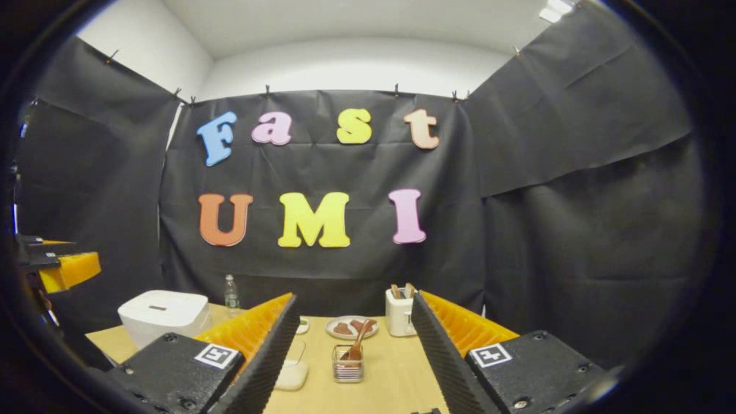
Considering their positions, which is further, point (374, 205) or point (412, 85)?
point (412, 85)

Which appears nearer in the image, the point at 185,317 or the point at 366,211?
the point at 185,317

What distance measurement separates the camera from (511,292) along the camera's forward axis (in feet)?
2.892

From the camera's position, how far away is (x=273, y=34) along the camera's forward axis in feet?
5.051

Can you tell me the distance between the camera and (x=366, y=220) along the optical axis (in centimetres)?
113.7

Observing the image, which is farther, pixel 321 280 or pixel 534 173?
pixel 321 280

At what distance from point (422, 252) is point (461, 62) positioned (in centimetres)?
206.4

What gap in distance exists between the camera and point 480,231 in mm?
1148

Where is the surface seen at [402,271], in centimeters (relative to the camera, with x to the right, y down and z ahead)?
(17.4, 36.2, 110.5)

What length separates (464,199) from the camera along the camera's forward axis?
1181mm

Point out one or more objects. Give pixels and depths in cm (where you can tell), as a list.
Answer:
- chopstick holder (347, 368): 43.6 cm
- tabletop (381, 397)

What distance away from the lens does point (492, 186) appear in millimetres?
1093

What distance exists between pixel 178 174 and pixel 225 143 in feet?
1.127

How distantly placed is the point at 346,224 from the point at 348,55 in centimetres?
172.7

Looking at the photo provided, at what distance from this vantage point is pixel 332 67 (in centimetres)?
161.5

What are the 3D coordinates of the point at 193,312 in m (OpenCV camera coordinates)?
(-0.445, 0.317, 0.418)

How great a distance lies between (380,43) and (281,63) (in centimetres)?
97.3

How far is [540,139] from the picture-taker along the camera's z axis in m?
0.753
